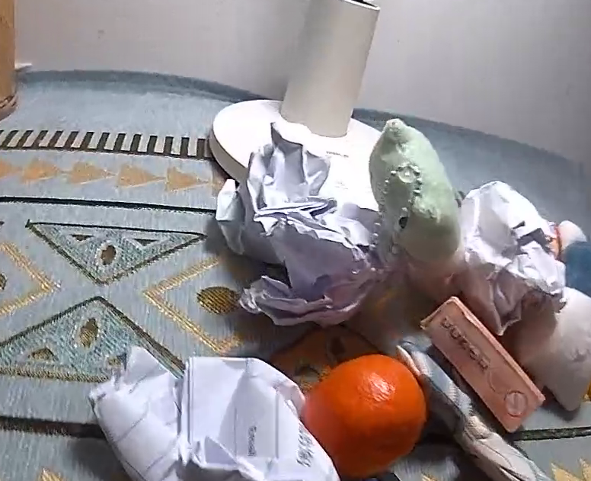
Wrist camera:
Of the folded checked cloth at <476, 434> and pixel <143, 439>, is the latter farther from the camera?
Nope.
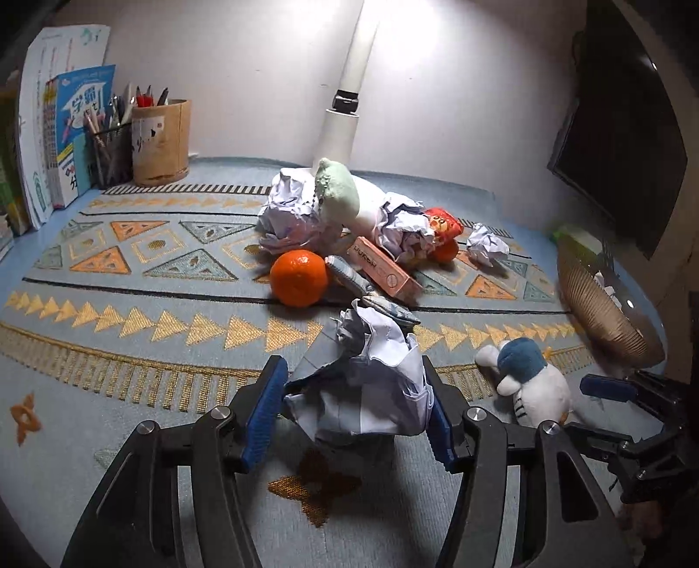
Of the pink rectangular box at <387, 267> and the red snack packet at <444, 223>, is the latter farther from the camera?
Yep.
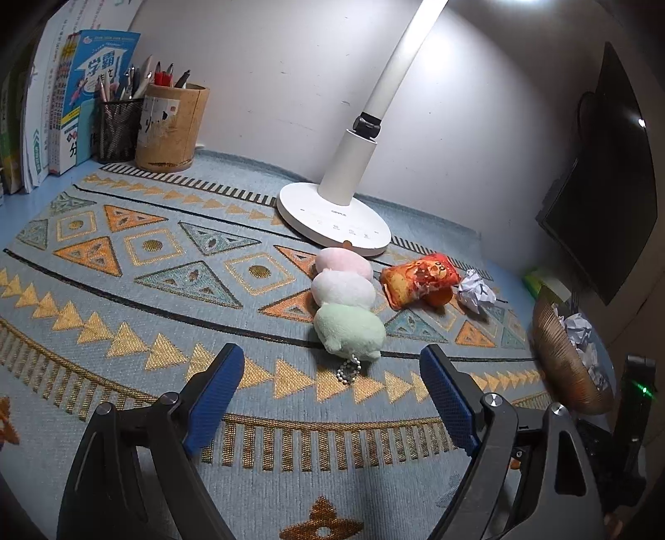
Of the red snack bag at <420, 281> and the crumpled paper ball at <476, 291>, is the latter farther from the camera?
Yep.
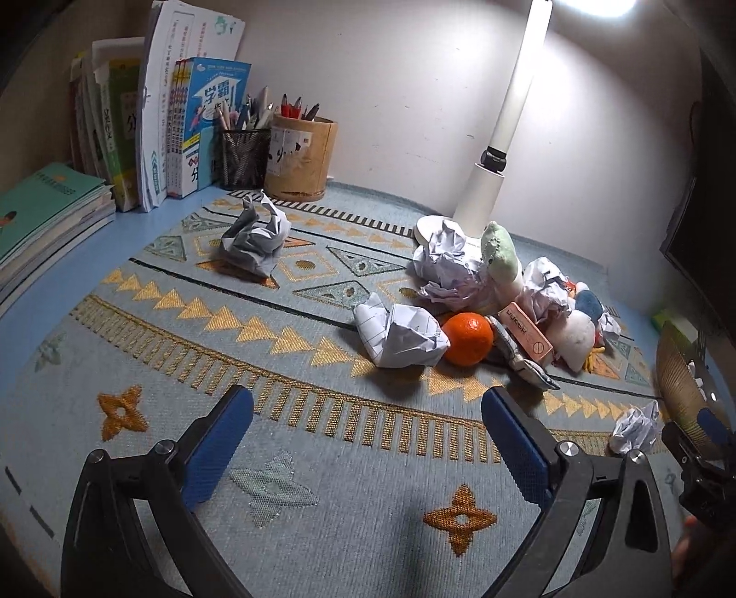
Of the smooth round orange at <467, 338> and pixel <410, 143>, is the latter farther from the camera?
Yep.
